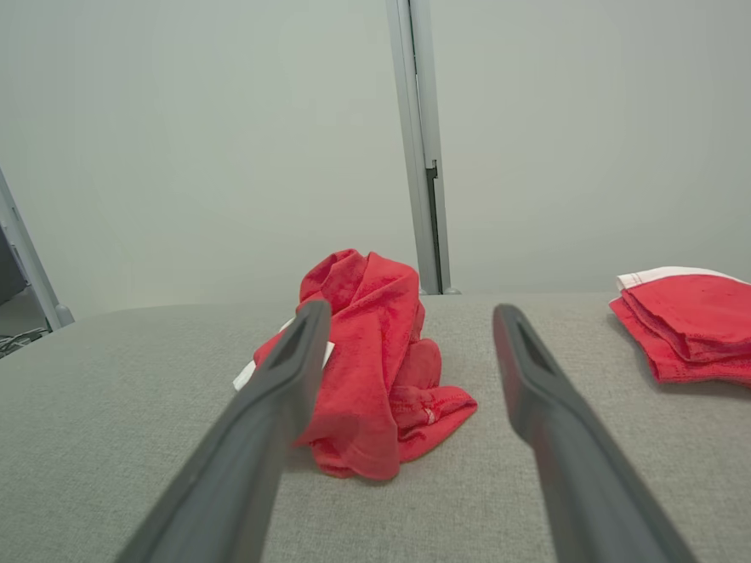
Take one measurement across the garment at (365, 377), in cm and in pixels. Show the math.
Real size ~ 16.3 cm
Edge pixels: (314, 267), (404, 461)
Size in pixels = sqrt((404 - 314)**2 + (461 - 267)**2) = 214 px
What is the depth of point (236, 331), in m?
0.507
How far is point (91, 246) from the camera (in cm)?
101.0
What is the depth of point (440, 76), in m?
0.735
